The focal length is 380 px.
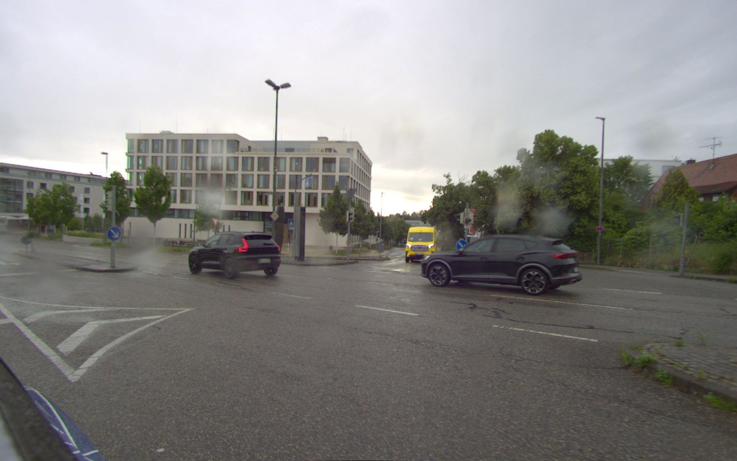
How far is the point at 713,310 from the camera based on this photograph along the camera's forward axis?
301 inches

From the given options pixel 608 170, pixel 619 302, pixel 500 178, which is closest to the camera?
pixel 619 302

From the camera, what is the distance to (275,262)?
12267 mm

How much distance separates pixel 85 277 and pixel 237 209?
206 feet

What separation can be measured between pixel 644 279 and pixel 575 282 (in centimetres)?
798

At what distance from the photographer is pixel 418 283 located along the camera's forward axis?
495 inches

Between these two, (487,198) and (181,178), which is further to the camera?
(181,178)

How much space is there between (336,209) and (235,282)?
27.3 m

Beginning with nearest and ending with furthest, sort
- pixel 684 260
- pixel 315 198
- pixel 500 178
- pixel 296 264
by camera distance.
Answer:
pixel 296 264 → pixel 684 260 → pixel 500 178 → pixel 315 198

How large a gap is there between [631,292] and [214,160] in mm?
76564

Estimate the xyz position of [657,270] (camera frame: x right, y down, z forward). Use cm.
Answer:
(1645, 223, 2136)

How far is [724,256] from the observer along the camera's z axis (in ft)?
57.4

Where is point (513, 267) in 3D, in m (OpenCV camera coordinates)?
(3.94, 0.97, 9.98)

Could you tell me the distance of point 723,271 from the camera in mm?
17435

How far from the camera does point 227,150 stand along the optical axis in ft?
248

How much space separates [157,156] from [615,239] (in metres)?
79.7

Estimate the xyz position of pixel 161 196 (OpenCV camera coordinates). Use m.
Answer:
(-20.02, -3.19, 37.97)

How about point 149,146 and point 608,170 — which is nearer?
point 608,170

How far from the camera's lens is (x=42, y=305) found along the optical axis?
27.4 feet

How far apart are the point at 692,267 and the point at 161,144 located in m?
84.2

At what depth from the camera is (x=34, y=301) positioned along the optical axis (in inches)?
356

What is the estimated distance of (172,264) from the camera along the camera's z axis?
67.5 ft

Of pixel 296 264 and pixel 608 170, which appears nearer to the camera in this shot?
pixel 296 264
